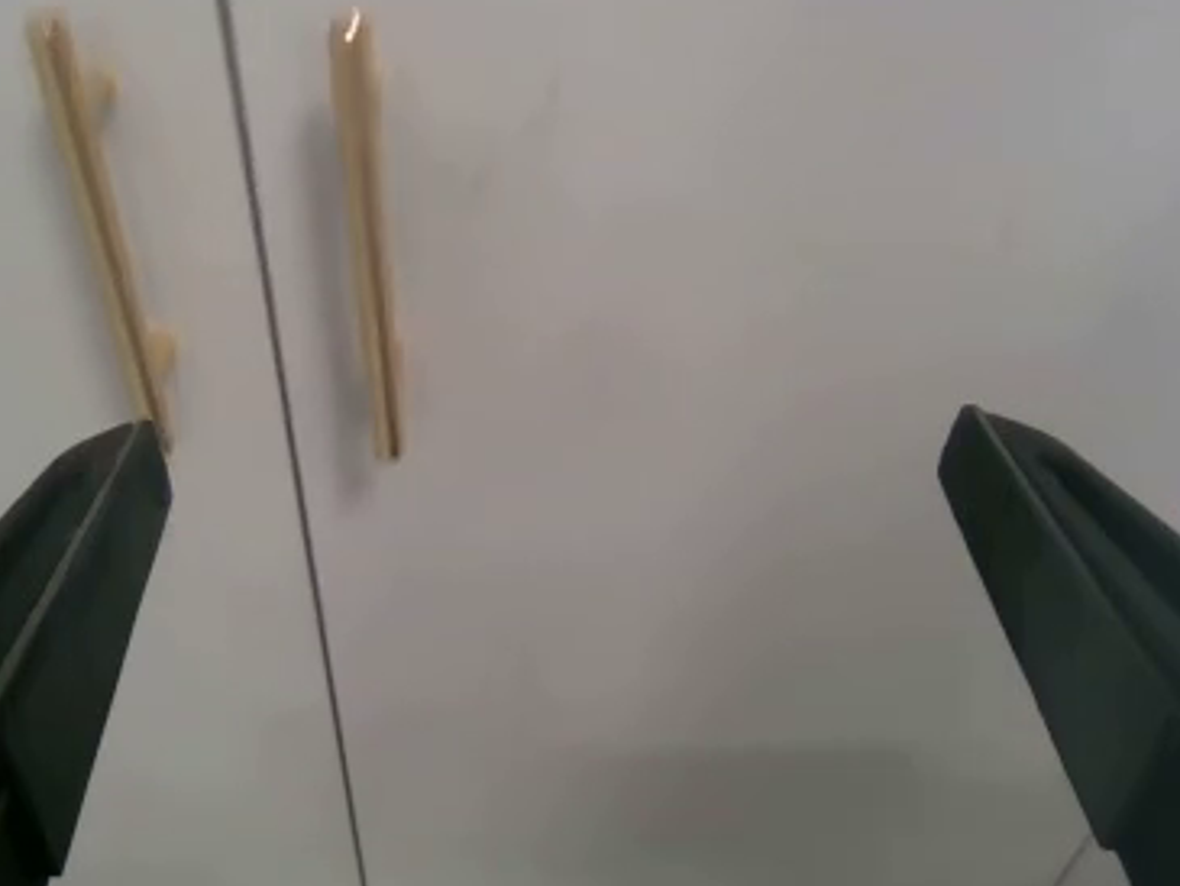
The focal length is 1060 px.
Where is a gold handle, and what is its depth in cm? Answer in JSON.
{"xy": [79, 98], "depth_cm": 29.3}
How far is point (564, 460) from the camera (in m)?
0.393
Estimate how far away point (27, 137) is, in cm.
31.1
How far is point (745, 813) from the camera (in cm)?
56.5
